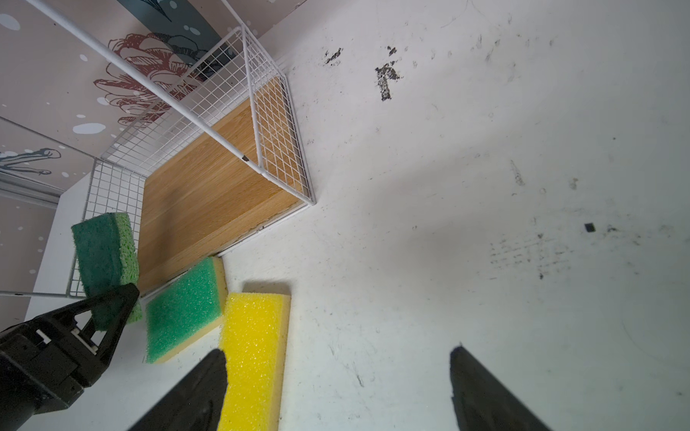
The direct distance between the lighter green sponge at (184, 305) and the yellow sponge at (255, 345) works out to 11.7 cm.
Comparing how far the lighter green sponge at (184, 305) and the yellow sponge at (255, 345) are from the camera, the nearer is the yellow sponge.
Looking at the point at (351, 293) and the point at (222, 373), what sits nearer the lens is the point at (222, 373).
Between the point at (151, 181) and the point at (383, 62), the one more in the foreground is the point at (383, 62).
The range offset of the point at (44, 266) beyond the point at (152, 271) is 21.0 cm.
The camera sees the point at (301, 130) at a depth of 31.6 cm.
